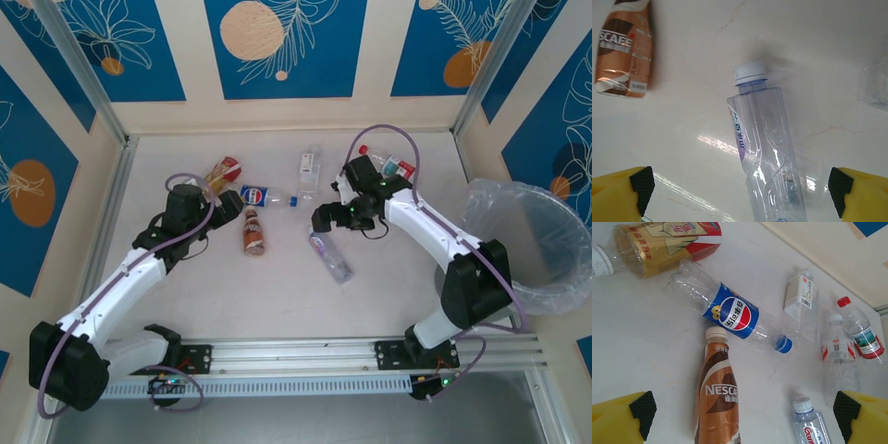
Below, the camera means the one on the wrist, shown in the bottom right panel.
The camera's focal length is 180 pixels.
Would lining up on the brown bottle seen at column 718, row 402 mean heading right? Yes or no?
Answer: no
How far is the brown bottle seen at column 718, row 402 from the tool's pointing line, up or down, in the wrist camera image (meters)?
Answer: down by 0.093 metres
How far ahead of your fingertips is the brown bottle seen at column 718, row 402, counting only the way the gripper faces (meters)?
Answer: 0.086 metres
